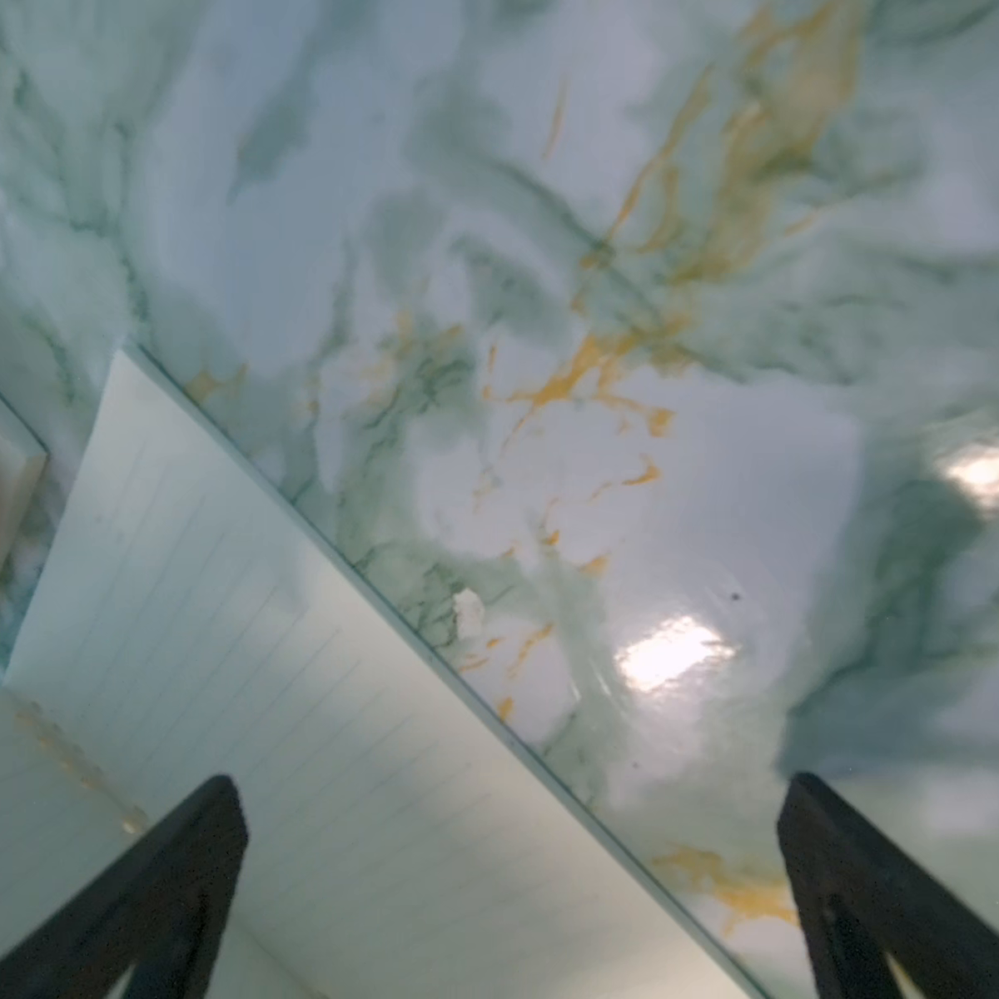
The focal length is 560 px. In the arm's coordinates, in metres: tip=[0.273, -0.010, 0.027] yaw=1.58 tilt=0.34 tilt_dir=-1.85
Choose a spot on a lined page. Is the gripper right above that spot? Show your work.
Lined page: at (212, 653)
Where the gripper would land: (525, 720)
Gap right in the picture ≈ -0.081 m
Gap up in the picture ≈ -0.005 m (measured in the arm's xy plane; from this camera angle, the point appears above the landing spot)
Picture right, in the arm's axes = (cos(yaw), sin(yaw)) = (cos(1.58), sin(1.58)) = (-0.009, 1.000)
Picture up, in the arm's axes = (-sin(yaw), cos(yaw)) = (-1.000, -0.009)
Move = gap right × picture right + gap up × picture up = -0.081 × (-0.009, 1.000) + (-0.005) × (-1.000, -0.009) = (0.006, -0.081) m
New position = tip + move = (0.273, -0.010) + (0.006, -0.081) = (0.279, -0.091) m
Length of the move = √(0.006² + (-0.081)²) = 0.081 m
Lined up (within 0.02 m)? 0.081 ≥ 0.02, so no
